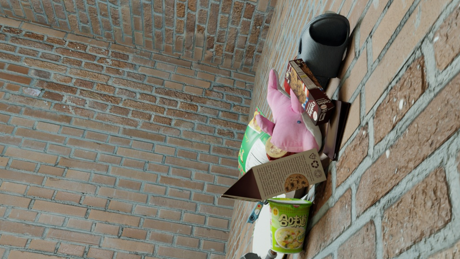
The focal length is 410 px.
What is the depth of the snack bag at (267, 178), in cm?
85.4
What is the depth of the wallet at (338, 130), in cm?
82.5
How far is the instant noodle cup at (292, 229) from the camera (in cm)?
89.9
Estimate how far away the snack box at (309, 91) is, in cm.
85.7
